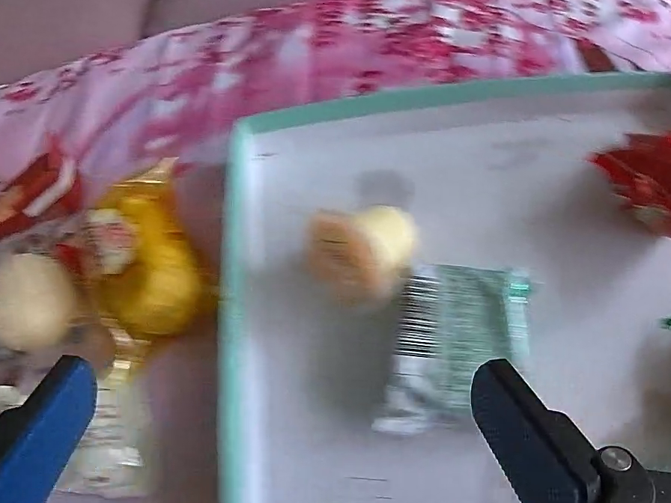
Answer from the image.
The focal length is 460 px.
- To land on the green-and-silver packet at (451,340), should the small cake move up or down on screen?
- down
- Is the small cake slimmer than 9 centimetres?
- yes
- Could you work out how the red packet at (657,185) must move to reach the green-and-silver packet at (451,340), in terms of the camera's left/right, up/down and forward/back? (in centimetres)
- left by 10.5 centimetres, down by 6.1 centimetres and forward by 0.4 centimetres
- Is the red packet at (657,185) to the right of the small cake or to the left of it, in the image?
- right
